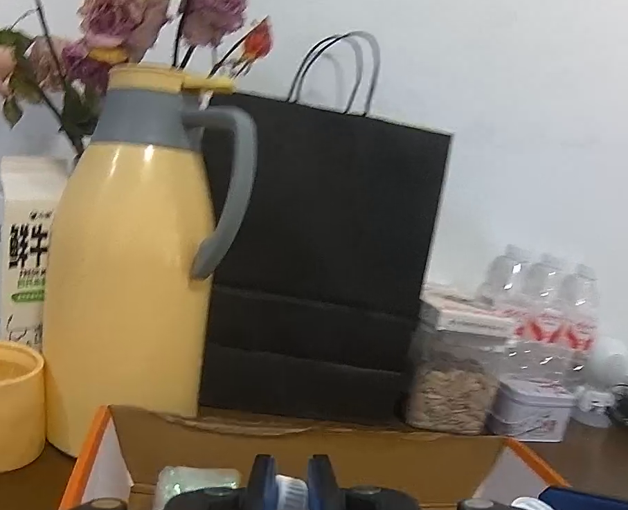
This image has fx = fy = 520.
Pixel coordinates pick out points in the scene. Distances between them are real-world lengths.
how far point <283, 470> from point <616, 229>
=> They're about 64.4 cm apart.
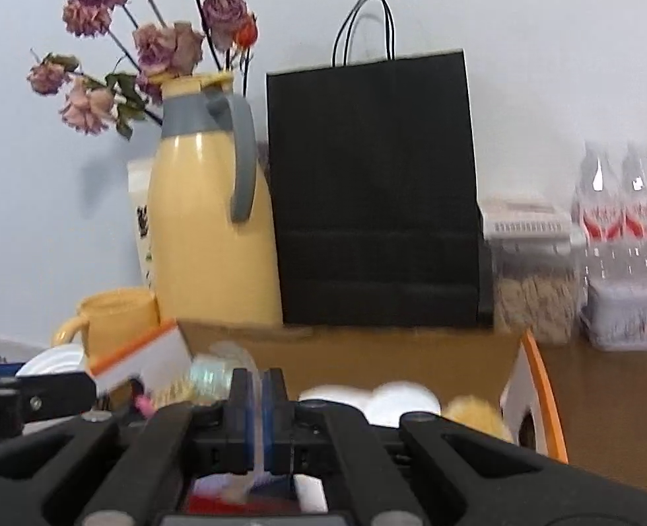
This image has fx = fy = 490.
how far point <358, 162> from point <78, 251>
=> They're about 62.0 cm apart.
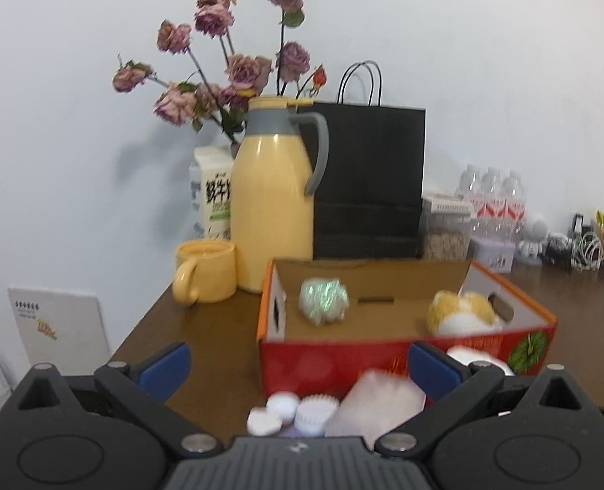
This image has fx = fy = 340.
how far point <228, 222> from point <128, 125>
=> They're about 40.4 cm apart.
